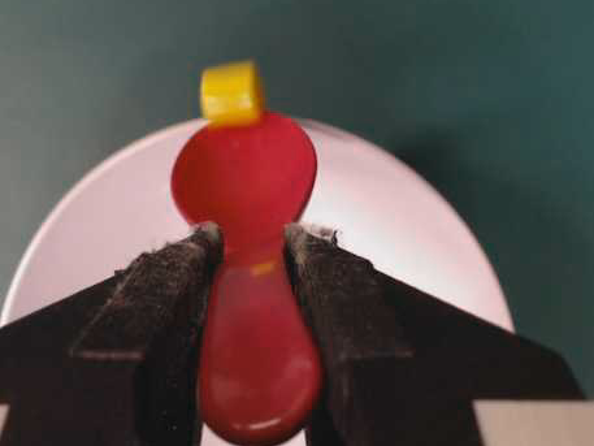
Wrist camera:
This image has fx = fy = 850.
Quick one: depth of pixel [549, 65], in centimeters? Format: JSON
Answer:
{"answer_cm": 30.2}
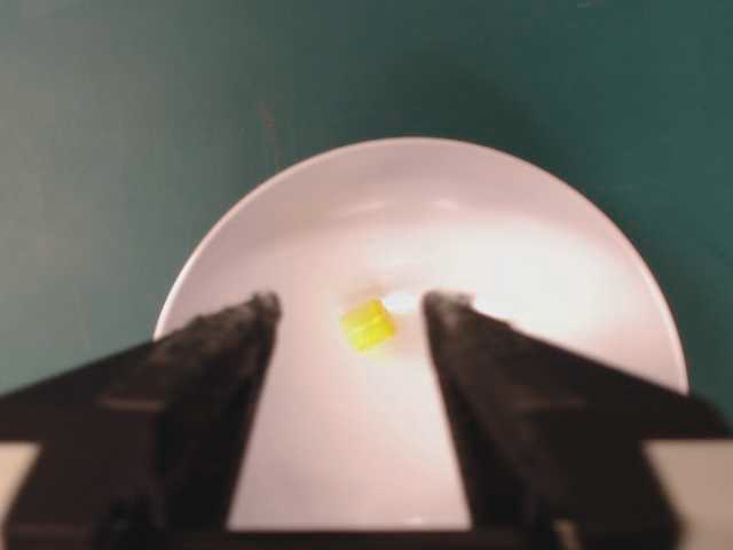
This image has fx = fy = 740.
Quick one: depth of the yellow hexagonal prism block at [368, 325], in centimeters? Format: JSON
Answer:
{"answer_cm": 26.1}
